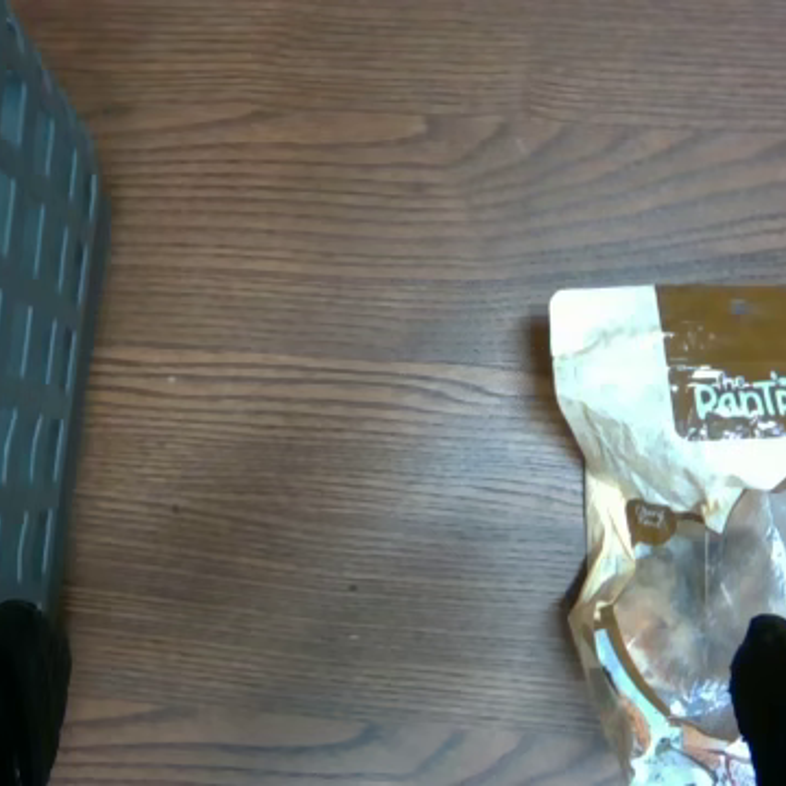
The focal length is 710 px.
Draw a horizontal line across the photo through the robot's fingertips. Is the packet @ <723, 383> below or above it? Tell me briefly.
In the photo, the packet @ <723, 383> is above the robot's fingertips.
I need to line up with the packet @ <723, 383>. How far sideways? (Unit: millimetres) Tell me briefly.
The side offset from the fingertips to the packet @ <723, 383> works out to 128 mm right.
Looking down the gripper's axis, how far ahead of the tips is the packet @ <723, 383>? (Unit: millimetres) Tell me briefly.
Looking down the gripper's axis, the fingertips are behind the packet @ <723, 383> by 177 mm.
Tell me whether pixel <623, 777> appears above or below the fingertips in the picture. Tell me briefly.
In the picture, pixel <623, 777> is below the fingertips.
